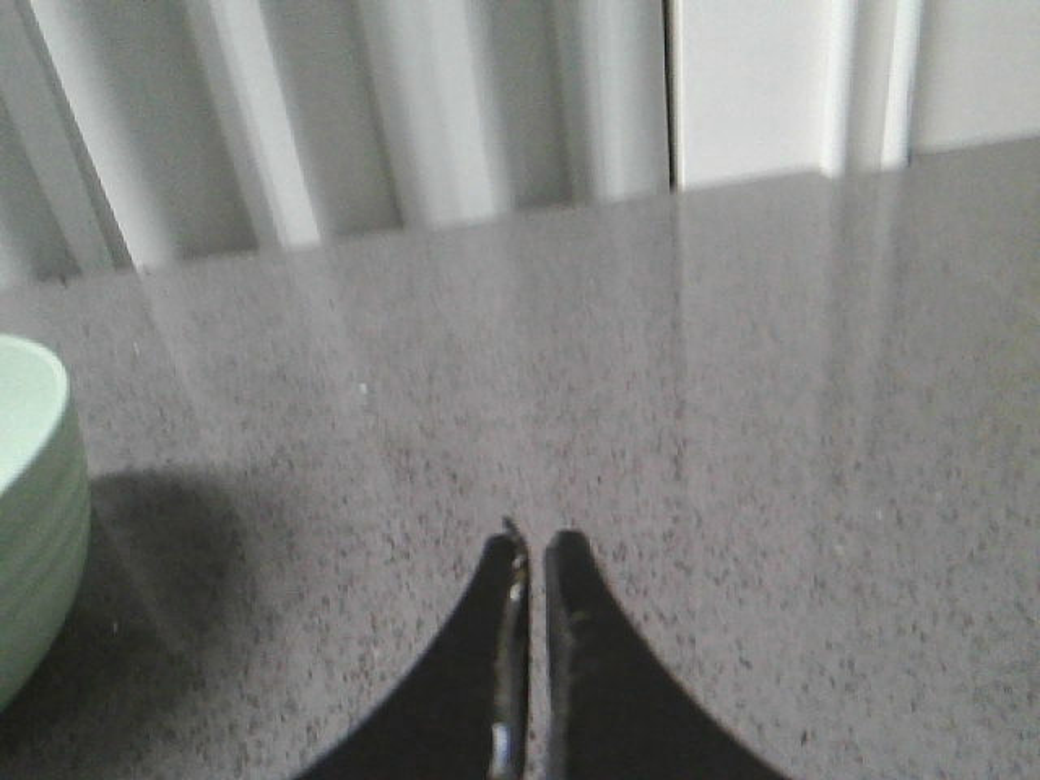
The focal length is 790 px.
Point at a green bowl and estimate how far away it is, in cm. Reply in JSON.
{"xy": [44, 502], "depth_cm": 23.8}
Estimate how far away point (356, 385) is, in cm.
43.5
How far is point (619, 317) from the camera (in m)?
0.467
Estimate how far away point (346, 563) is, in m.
0.314
